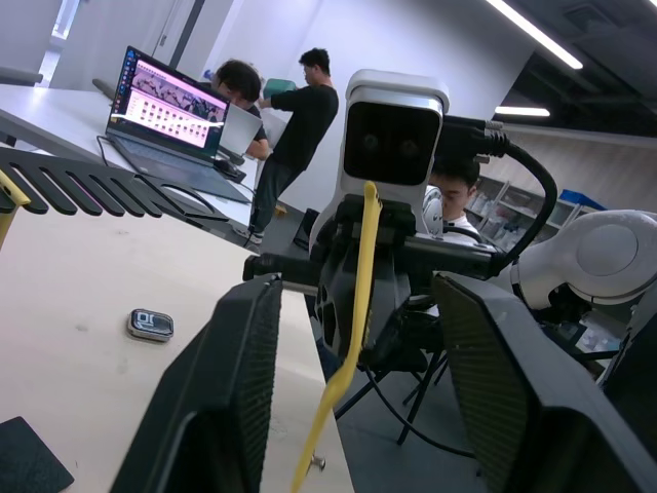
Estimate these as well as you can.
From the camera, how far is pixel column 364, row 82?
a. 7 in
b. 4 in
-> a
Pixel column 582, row 220 further away than pixel column 569, row 368?
a. No
b. Yes
-> b
Is it more than 17 in from the camera to pixel column 539, row 311?
a. Yes
b. No
-> b
the camera and pixel column 200, row 109 less than 67 in apart?
a. No
b. Yes
-> b
How far would I have to move to get from pixel column 200, row 109 to pixel column 364, row 82 in a straight line?
a. 99 in
b. 64 in
c. 41 in
d. 154 in
-> c
How far is it from pixel column 582, row 220 over to pixel column 569, row 368?
a. 21 in
b. 10 in
-> b
